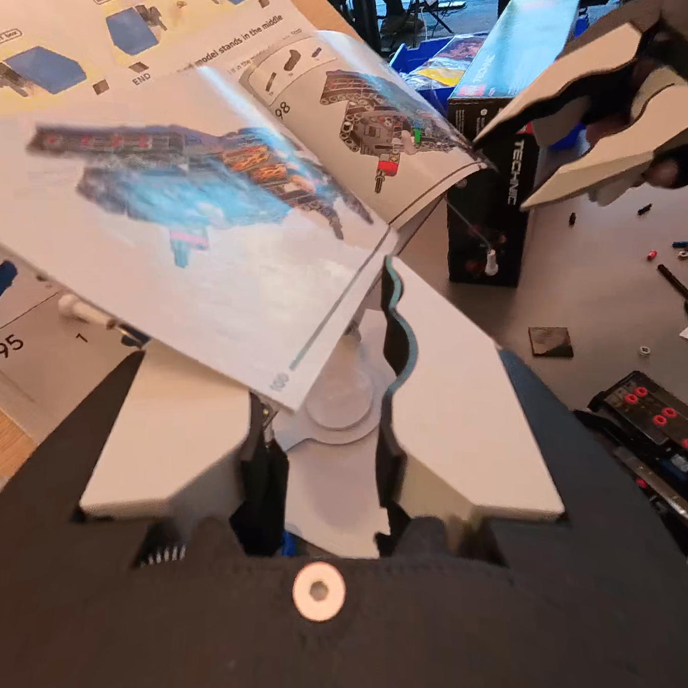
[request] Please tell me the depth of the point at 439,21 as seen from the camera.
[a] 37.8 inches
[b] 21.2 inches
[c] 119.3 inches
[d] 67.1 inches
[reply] [c]
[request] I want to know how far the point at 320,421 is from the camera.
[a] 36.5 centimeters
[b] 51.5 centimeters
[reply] [a]
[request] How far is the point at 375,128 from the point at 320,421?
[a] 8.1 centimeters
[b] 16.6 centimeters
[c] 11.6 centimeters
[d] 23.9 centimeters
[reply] [d]
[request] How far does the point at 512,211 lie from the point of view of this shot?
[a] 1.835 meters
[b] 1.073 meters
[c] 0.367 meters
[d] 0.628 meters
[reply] [c]
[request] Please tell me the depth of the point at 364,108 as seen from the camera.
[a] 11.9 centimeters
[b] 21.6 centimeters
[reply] [b]
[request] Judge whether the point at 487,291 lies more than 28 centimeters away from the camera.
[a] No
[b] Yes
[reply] [b]
